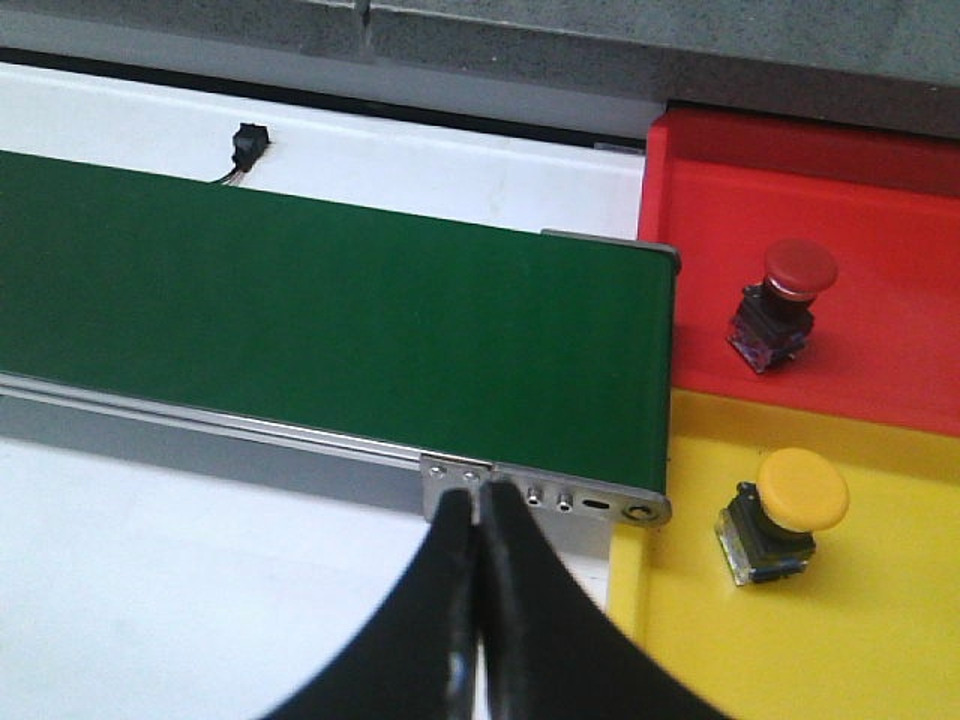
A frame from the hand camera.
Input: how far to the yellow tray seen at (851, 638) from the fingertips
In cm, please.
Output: 31.2
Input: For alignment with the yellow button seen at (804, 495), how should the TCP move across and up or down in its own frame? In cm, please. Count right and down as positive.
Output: (13.5, 10.1)
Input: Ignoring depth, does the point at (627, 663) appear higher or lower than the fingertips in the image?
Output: lower
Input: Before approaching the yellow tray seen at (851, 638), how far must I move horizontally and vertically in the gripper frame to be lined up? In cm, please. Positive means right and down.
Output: (17.3, 18.4)
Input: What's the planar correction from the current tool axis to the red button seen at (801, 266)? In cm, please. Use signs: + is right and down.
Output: (16.7, 2.9)
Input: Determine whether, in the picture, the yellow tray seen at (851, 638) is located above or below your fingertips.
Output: below
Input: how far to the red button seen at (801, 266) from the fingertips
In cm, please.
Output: 33.2
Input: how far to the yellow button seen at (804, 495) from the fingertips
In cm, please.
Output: 24.4
